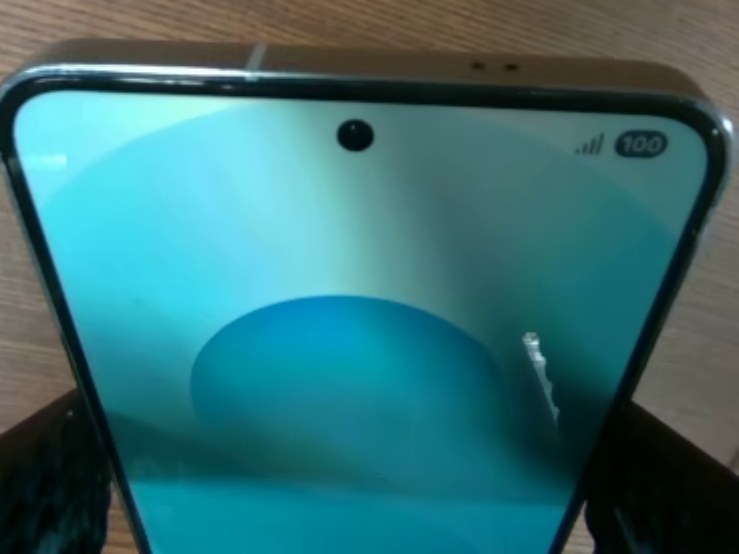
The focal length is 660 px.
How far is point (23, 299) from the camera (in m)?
0.22
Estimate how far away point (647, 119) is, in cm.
6.4
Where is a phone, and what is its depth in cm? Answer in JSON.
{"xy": [363, 238], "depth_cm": 7.2}
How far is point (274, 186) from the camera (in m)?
0.07
